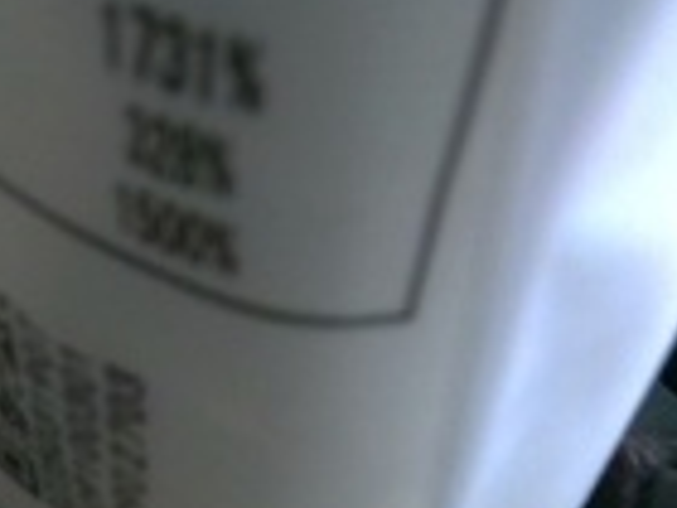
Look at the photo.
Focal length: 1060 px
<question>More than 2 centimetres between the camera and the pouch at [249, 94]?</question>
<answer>Yep</answer>
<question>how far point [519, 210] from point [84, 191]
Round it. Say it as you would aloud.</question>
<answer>Two centimetres</answer>
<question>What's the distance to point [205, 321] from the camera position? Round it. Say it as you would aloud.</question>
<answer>Five centimetres</answer>
